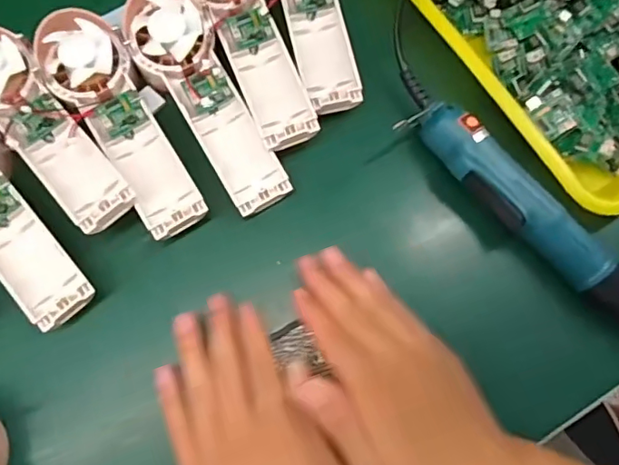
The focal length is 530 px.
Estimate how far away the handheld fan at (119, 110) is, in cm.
37.5
